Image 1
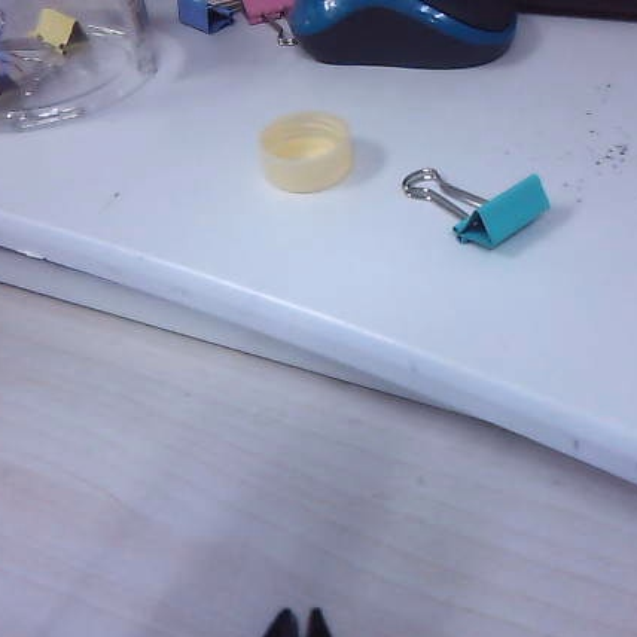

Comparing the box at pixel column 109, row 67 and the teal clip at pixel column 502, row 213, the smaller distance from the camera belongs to the teal clip.
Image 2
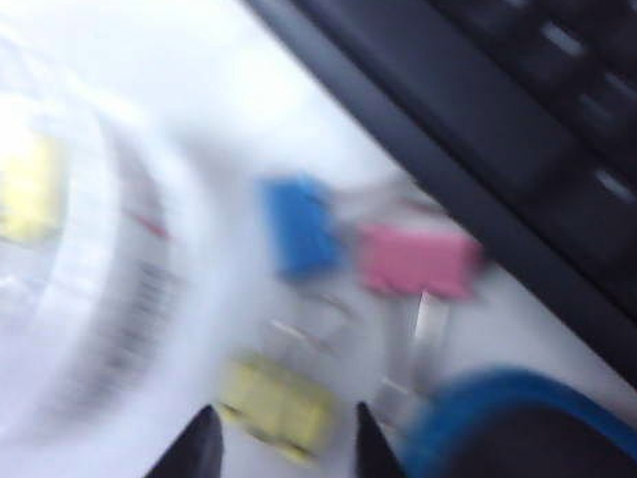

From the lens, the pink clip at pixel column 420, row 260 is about 6.0in away.
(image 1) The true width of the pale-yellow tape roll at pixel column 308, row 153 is 1.2in.
